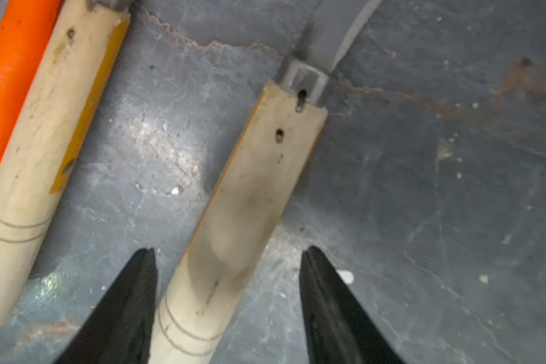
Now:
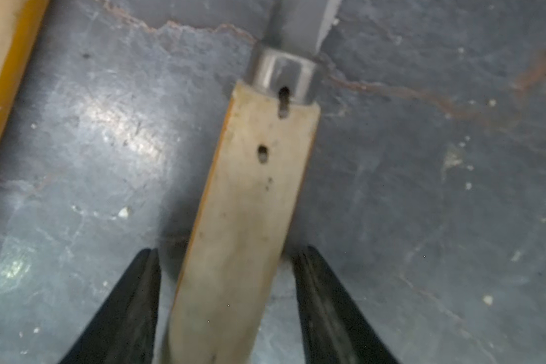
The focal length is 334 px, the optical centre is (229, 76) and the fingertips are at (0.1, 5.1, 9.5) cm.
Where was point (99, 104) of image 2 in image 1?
[160, 103]
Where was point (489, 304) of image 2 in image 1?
[485, 283]
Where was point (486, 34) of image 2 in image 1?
[466, 49]
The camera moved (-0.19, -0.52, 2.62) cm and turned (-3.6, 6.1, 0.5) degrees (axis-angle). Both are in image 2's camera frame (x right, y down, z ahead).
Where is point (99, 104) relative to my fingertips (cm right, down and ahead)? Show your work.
In image 1: (160, 103)
Lens distortion: small
With the camera's turn undone = (160, 103) rotated by (3.6, -6.1, -0.5) degrees = (122, 83)
Disparity in x = 122 - 99 = 23 px
Pixels from centre = 122 - 229 = -107 px
Depth = (focal length · move right - pixels from centre · move ahead) / disparity = (334 · (-0.19) - (-107) · 2.62) / 23 = (-63.46 - (-280.34)) / 23 = 216.88 / 23 = 9.4 cm
Right of the camera = (x - centre x) · depth / focal length = (99 - 229) · 9.4 / 334 = -3.7 cm
Down from the camera = (y - centre y) · depth / focal length = (104 - 76) · 9.4 / 334 = 0.8 cm
From the fingertips = (right, down, depth) - fingertips = (-3.7, 0.8, 9.4) - (0.1, 5.1, 9.5) = (-3.8, -4.3, -0.1) cm
If I closed now, would that point be between the fingertips? no
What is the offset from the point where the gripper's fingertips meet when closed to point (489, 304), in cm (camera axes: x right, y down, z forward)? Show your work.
In image 1: (485, 283)
Lens distortion: small
With the camera's turn undone = (485, 283) rotated by (3.6, -6.1, -0.5) degrees = (427, 240)
Disparity in y = 240 - 304 = -64 px
Pixels from centre = 240 - 76 = 164 px
Depth = (focal length · move down - pixels from centre · move ahead) / disparity = (334 · (-0.52) - 164 · 2.62) / (-64) = (-173.68 - 429.68) / (-64) = -603.36 / (-64) = 9.4 cm
Right of the camera ≈ 7.4 cm
Down from the camera ≈ 6.0 cm
From the fingertips = (right, down, depth) - fingertips = (7.4, 6.0, 9.4) - (0.1, 5.1, 9.5) = (7.3, 0.9, -0.1) cm
If I closed now, would that point be between the fingertips? no
